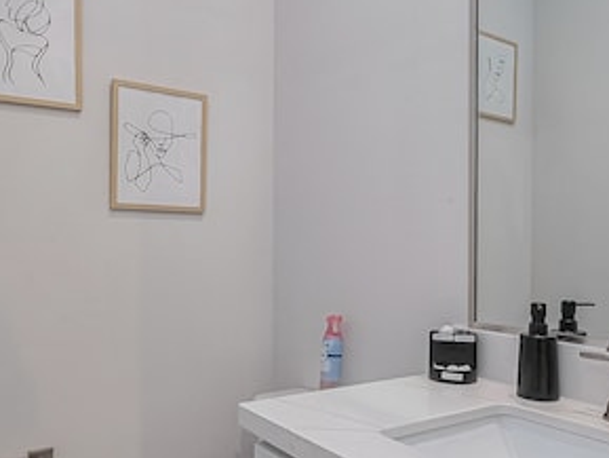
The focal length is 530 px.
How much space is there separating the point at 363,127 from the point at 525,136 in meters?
0.43

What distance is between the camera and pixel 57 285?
1318 mm

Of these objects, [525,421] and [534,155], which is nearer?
[525,421]

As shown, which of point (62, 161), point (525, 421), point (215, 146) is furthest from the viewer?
point (215, 146)

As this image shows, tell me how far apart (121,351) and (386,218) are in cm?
80

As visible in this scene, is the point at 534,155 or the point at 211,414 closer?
the point at 534,155

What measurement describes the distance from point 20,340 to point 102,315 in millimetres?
208

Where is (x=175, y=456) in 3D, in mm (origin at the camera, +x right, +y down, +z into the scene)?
(-378, 666, 1494)

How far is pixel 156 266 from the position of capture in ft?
4.87

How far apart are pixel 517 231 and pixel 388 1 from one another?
2.16 ft

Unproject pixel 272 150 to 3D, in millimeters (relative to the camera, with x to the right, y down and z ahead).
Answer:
(-110, -249, 1743)

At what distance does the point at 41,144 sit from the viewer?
4.28 feet

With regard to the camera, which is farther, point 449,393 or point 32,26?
point 32,26

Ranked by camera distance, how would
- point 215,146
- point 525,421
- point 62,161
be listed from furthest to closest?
point 215,146 > point 62,161 > point 525,421

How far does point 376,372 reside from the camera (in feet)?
4.46

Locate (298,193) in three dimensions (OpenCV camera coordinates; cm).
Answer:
(-3, -11, 163)

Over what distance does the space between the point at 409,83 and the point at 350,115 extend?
8.1 inches

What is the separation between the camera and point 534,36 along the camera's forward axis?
111 cm

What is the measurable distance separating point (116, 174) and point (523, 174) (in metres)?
1.00

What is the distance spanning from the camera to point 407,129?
130 centimetres

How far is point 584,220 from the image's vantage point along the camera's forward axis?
102cm

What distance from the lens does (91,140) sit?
138cm

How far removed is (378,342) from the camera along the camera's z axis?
136 centimetres
